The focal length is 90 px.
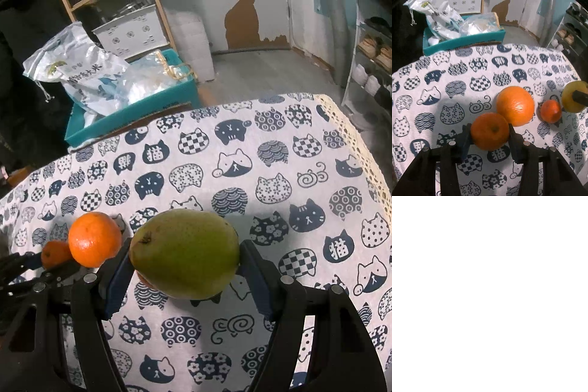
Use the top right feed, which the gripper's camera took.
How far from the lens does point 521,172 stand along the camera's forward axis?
0.116 metres

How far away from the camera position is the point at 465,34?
1.021 ft

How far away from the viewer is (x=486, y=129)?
0.289 ft

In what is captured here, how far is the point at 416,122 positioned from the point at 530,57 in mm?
312

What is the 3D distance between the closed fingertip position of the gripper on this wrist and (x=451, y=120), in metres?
0.063

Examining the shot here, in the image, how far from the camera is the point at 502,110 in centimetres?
12.2

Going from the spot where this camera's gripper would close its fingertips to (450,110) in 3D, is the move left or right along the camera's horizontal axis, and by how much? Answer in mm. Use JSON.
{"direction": "left", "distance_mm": 65}

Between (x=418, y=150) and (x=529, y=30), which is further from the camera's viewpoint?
(x=529, y=30)

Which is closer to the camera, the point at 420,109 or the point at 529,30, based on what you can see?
the point at 420,109

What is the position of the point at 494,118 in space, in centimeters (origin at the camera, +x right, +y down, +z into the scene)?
(0.5, 2.2, 9.5)

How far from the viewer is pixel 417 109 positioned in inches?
4.99

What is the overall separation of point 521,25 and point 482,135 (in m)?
1.923

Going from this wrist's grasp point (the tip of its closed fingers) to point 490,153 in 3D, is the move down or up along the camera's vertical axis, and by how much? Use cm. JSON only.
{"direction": "down", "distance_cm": 4.9}

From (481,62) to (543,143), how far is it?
0.218 meters

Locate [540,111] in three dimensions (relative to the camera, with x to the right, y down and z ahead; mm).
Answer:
(104, 27, 167)

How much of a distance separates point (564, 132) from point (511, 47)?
26.2 cm

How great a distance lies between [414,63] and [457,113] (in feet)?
0.550

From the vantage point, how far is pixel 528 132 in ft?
0.514

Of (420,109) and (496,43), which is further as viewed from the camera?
(496,43)

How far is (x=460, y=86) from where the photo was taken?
17.1cm

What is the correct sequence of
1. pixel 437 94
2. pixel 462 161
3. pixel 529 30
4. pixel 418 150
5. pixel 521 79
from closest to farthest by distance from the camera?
pixel 462 161, pixel 418 150, pixel 437 94, pixel 521 79, pixel 529 30

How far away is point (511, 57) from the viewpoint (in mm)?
216

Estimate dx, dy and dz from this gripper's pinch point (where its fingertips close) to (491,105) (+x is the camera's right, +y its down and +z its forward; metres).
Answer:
(0.005, -0.026, 0.040)

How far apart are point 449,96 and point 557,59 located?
373 millimetres

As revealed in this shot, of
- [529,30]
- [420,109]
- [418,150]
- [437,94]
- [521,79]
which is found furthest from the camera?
[529,30]

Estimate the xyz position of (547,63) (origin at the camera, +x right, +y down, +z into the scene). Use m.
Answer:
(0.189, -0.115, 0.245)

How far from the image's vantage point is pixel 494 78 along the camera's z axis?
19.2 centimetres
